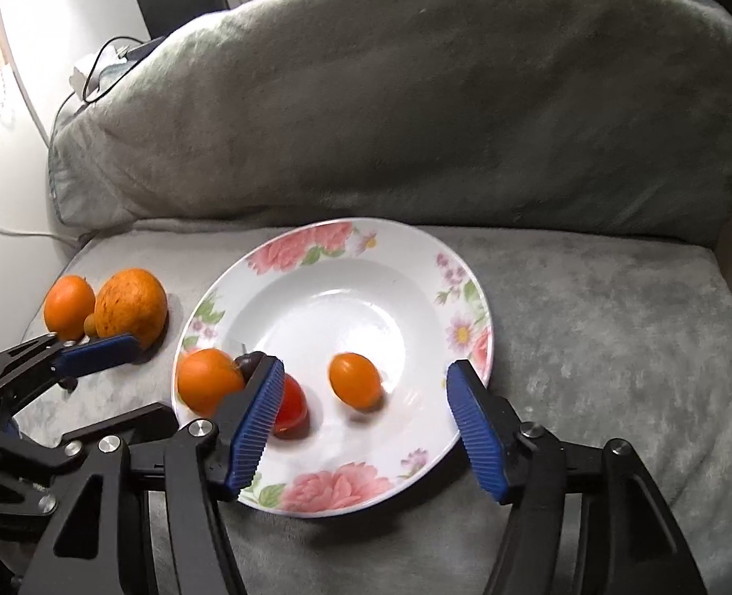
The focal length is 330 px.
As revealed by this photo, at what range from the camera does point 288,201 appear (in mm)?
258

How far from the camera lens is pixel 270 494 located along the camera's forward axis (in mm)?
119

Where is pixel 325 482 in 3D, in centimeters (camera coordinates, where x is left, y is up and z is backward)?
(1.7, -7.9, -12.3)

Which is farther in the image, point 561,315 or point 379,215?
point 379,215

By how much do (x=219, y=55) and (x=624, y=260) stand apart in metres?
0.314

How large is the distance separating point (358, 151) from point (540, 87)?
0.127 m

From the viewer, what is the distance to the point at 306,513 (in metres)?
0.108

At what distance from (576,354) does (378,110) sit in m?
0.184

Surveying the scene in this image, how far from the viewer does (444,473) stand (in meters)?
0.133

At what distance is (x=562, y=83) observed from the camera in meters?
0.132

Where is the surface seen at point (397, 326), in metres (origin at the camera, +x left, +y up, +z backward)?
(-0.018, -0.016, -0.184)

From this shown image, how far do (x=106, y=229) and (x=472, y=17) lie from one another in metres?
0.536

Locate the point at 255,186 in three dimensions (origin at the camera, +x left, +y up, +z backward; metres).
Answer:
(0.090, 0.090, -0.246)

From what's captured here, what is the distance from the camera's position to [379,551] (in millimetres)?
114

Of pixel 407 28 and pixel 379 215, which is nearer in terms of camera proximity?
pixel 407 28

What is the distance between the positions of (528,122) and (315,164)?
0.487 ft

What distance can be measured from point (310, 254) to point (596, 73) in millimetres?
219

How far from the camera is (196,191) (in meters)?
0.272

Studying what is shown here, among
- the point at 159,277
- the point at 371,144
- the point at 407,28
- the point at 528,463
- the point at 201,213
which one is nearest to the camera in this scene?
the point at 528,463

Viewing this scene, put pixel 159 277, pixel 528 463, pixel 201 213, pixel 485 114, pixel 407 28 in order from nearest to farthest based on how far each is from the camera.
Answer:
pixel 528 463, pixel 407 28, pixel 485 114, pixel 159 277, pixel 201 213

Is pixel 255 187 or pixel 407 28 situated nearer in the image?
pixel 407 28

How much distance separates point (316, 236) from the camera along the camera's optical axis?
219 millimetres

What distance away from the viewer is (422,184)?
0.219m
